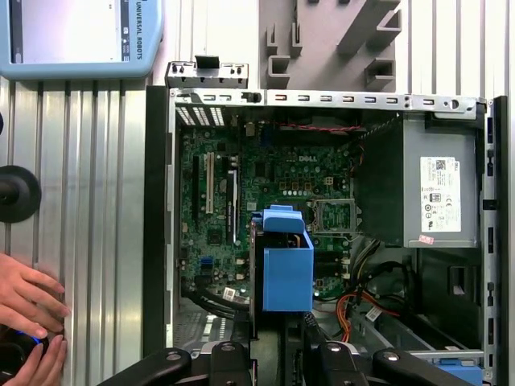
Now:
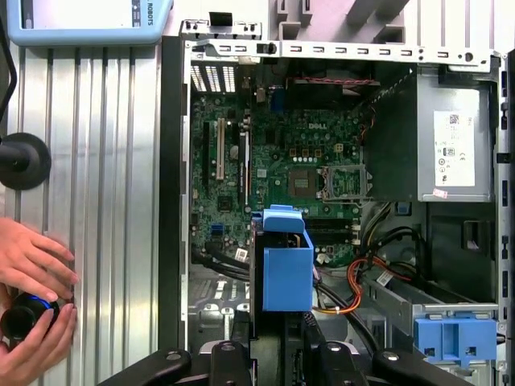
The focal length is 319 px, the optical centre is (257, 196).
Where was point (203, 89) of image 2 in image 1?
[193, 123]
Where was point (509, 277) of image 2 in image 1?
[495, 324]
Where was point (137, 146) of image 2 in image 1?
[127, 178]
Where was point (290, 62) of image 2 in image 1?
[276, 109]
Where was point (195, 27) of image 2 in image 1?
[181, 70]
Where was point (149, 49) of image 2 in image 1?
[139, 81]
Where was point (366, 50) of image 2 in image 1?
[352, 98]
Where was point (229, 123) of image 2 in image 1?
[219, 157]
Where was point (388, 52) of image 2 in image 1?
[373, 100]
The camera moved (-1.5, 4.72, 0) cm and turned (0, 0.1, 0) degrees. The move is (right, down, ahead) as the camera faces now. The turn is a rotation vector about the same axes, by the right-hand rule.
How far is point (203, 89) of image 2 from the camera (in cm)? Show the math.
In image 1: (193, 123)
Lens distortion: small
Without the rotation = (193, 123) rotated by (0, -0.1, 0) degrees = (192, 123)
Parallax in y = 123 − 89 = 34 px
Pixels from centre = 123 − 196 = -73 px
Depth = (focal length × move down − pixels from centre × move ahead) ÷ parallax = (319 × 4.72 − (-73) × 0) ÷ 34 = (1505.68 − 0) ÷ 34 = 1505.68 ÷ 34 = 44.3 cm
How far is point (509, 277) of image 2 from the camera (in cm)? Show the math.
In image 1: (495, 324)
Lens distortion: small
Without the rotation = (495, 324) rotated by (0, -0.1, 0) degrees = (494, 324)
Parallax in y = 324 − 277 = 47 px
Pixels from centre = 324 − 196 = 128 px
Depth = (focal length × move down − pixels from centre × move ahead) ÷ parallax = (319 × 4.72 − 128 × 0) ÷ 47 = (1505.68 − 0) ÷ 47 = 1505.68 ÷ 47 = 32.0 cm
